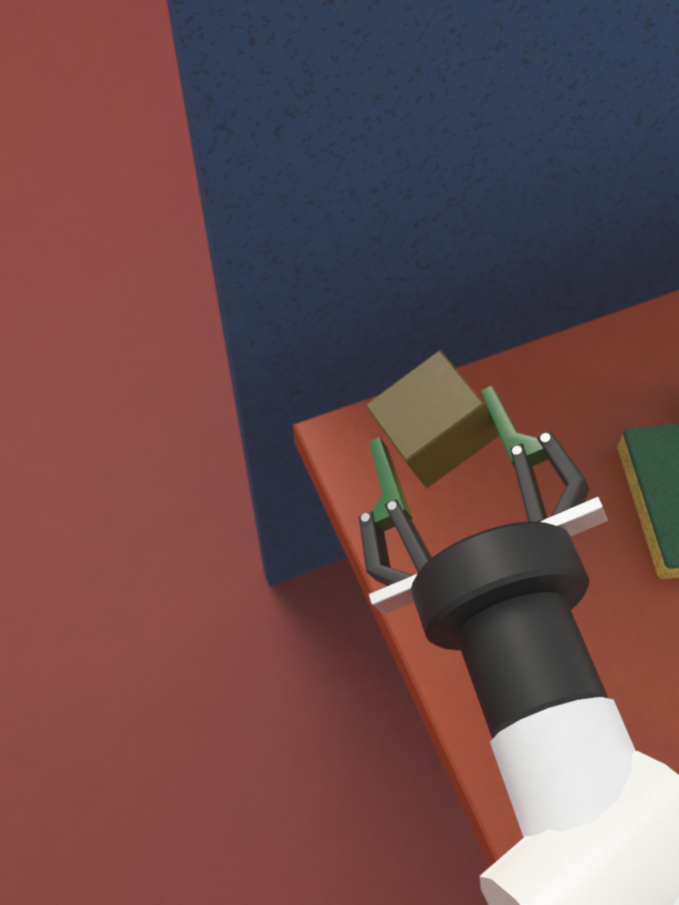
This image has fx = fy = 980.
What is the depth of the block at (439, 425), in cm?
51.4
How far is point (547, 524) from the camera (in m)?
0.447
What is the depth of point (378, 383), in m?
1.005
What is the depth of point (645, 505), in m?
0.683
